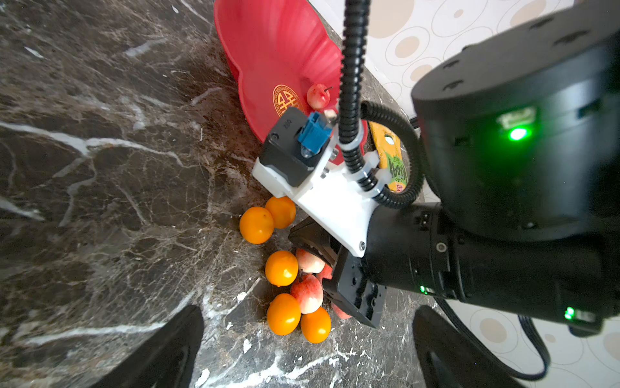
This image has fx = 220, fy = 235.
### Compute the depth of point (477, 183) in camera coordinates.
8.0 centimetres

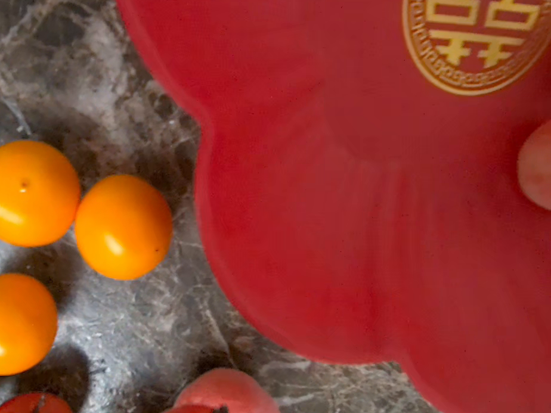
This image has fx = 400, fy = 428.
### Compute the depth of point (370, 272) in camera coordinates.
14.1 centimetres

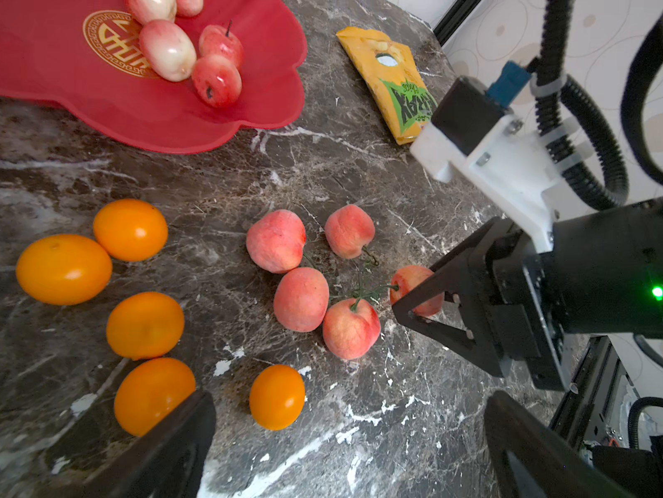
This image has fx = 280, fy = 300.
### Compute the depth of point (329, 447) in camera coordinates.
19.3 centimetres

